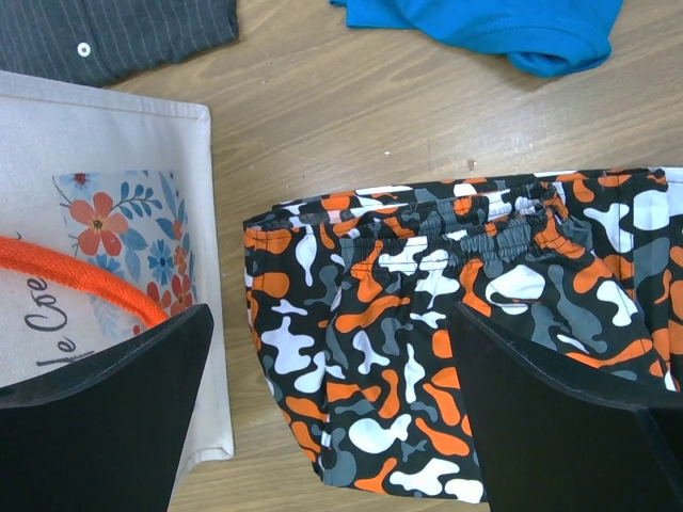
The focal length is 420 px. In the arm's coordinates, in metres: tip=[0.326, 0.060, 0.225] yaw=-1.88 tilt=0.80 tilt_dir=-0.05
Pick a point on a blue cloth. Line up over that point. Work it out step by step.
Blue cloth: at (551, 37)
Going straight down, the gripper lands at: (396, 259)
Offset right in the picture ≈ 0.103 m
Offset up in the picture ≈ 0.147 m
Picture right, in the arm's axes = (cos(yaw), sin(yaw)) = (cos(-1.88), sin(-1.88)) = (-0.304, -0.953)
Picture up, in the arm's axes = (-sin(yaw), cos(yaw)) = (0.953, -0.304)
Move = offset right * picture right + offset up * picture up = 0.103 * (-0.304, -0.953) + 0.147 * (0.953, -0.304) = (0.109, -0.143) m
New position = tip + move = (0.326, 0.060) + (0.109, -0.143) = (0.435, -0.083) m
Distance to move = sqrt(0.109^2 + (-0.143)^2) = 0.180 m
Already lined up (within 0.02 m)? 0.180 >= 0.02, so no
